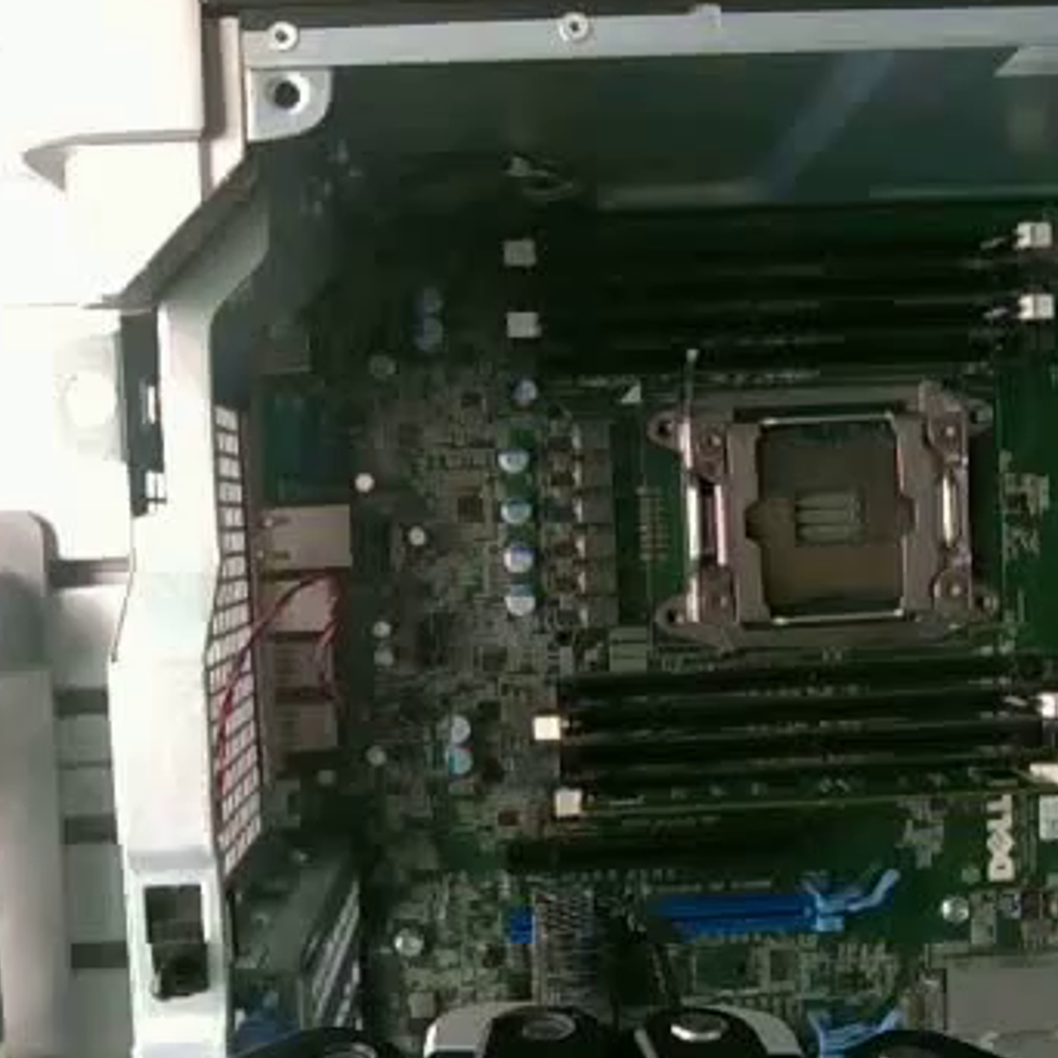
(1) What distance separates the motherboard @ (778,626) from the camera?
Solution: about 35.8 centimetres
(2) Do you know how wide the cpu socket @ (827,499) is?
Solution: about 8.4 centimetres
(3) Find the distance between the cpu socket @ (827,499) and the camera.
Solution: about 35.9 centimetres
